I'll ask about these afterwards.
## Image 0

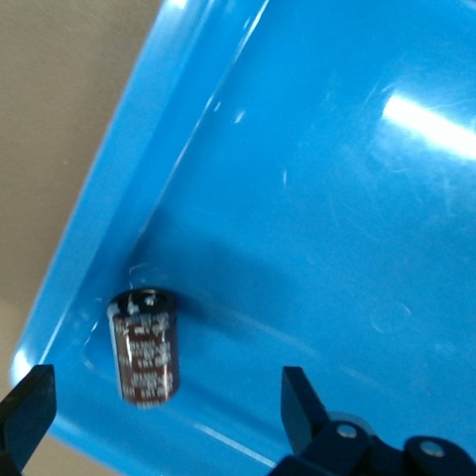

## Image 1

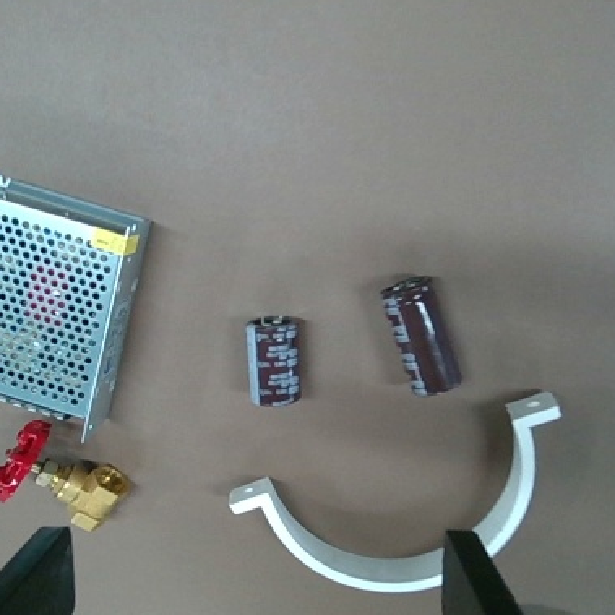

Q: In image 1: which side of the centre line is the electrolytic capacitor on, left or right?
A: Right.
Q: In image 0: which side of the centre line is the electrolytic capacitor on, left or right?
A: Left.
